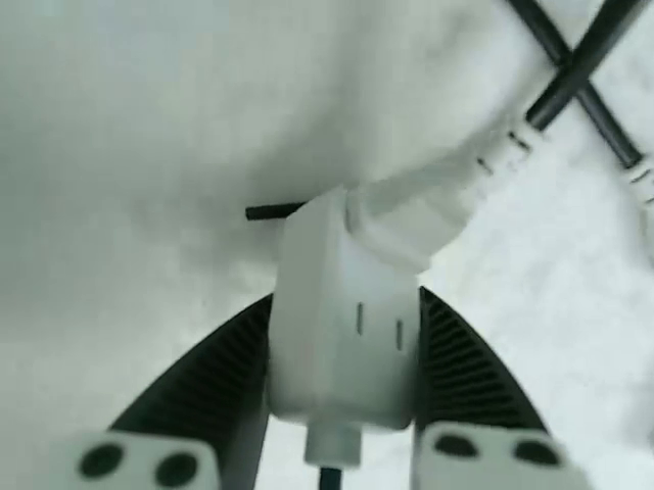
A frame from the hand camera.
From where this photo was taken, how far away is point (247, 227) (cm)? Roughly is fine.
12
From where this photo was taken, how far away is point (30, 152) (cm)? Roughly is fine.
11
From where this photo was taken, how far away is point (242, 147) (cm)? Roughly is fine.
11
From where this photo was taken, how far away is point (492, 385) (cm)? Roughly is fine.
9
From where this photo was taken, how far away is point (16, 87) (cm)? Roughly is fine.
11
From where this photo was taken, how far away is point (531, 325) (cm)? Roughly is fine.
14
